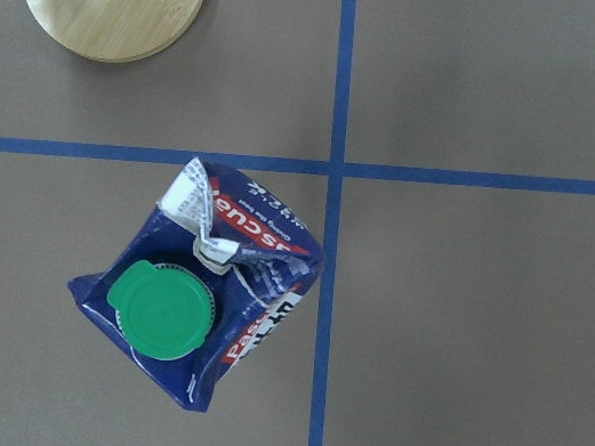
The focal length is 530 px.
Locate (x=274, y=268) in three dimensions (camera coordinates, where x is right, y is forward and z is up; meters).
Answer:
(-0.008, 0.182, -0.016)

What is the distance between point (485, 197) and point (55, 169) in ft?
1.009

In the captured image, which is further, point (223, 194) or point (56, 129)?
point (56, 129)

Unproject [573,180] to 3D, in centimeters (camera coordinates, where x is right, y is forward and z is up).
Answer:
(19.6, 38.1, 3.0)

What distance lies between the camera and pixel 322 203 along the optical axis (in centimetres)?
37.9

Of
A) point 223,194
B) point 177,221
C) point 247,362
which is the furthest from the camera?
point 247,362

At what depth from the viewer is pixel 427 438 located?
37.7cm

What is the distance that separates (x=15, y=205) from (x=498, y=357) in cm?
36.2

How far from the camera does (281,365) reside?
0.377m

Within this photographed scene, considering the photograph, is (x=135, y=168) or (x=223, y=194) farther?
(x=135, y=168)

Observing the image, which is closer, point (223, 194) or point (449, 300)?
point (223, 194)

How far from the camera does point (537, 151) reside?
381 mm

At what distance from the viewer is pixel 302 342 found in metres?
0.377

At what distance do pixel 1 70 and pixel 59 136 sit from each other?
6.3cm

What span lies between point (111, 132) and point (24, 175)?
6.9 cm

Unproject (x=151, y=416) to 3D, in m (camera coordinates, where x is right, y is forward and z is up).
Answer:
(-0.105, 0.375, -0.140)

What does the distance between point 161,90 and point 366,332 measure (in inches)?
8.89

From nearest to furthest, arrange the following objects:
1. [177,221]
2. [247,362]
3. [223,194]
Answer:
[177,221]
[223,194]
[247,362]

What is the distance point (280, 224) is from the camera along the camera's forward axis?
22.8 centimetres

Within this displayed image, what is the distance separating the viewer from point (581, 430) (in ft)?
1.239

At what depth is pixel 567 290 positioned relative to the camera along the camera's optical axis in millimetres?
380

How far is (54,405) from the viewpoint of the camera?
14.73 inches

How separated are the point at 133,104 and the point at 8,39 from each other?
0.330 feet
